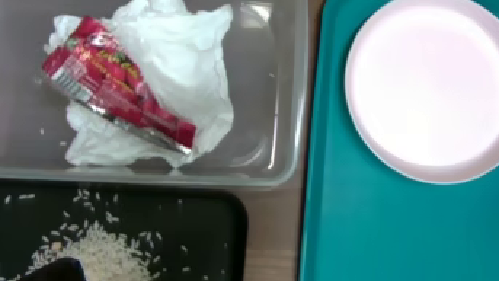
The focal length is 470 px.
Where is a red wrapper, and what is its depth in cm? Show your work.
Location: (89, 67)
Endpoints: (66, 43), (168, 146)
Apparent size = √((168 - 66)² + (146 - 43)²) = 145 px
True size ≈ 11.4 cm
Depth = focal length × true size / apparent size = 470 × 11.4 / 145 = 37.0 cm
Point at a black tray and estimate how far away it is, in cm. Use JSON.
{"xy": [200, 217], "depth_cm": 42.3}
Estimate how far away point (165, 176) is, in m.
0.383
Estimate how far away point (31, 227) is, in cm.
40.1
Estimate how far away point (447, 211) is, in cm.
46.0
